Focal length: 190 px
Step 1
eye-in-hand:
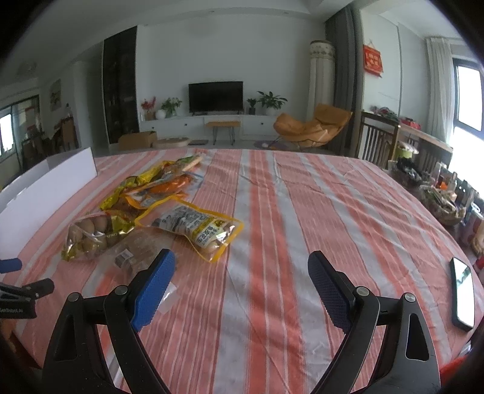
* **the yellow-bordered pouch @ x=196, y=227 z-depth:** 24.8 centimeters.
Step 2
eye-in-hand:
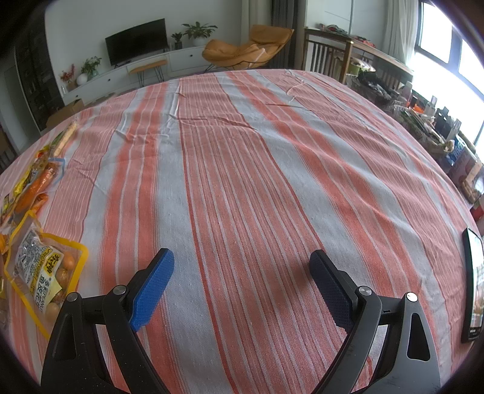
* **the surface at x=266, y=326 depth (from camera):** 8.6 centimeters.
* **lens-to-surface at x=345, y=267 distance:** 10.3 centimeters.
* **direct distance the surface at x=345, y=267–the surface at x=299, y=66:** 246.3 centimeters.
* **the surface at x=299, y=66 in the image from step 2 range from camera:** 177.0 centimeters.
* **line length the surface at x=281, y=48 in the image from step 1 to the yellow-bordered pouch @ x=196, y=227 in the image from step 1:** 321.0 centimeters.
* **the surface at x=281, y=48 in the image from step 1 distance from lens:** 217.5 centimeters.
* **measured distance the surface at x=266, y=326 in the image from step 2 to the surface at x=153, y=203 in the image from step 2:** 11.8 centimeters.
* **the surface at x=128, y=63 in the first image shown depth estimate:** 222.7 centimeters.
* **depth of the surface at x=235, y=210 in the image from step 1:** 31.4 centimeters.
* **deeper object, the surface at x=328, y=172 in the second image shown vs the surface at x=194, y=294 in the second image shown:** The surface at x=328, y=172 in the second image shown.
